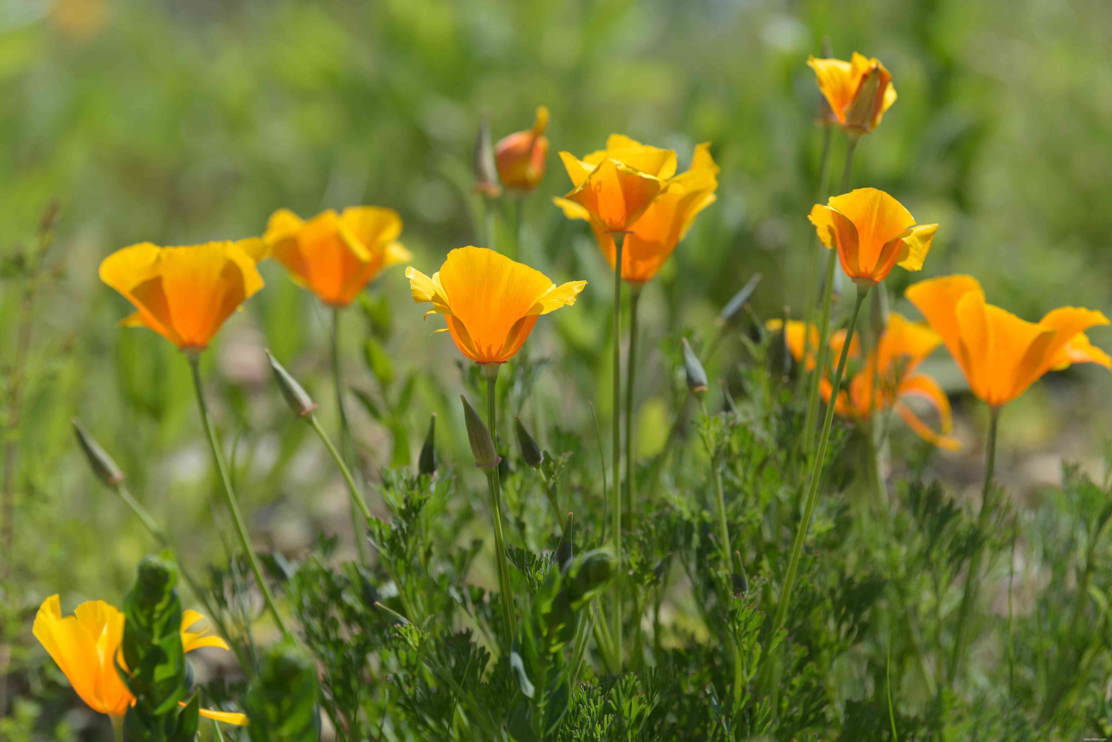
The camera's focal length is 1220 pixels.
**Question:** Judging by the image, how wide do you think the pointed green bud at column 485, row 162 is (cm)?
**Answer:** 0.7 cm.

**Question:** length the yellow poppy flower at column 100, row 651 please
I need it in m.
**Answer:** 0.055 m.

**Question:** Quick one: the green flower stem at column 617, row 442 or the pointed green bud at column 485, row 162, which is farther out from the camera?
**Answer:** The pointed green bud.

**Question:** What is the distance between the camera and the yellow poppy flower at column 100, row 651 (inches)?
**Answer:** 11.6 in.

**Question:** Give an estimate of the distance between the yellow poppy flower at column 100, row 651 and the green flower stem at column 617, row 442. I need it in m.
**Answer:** 0.139 m.

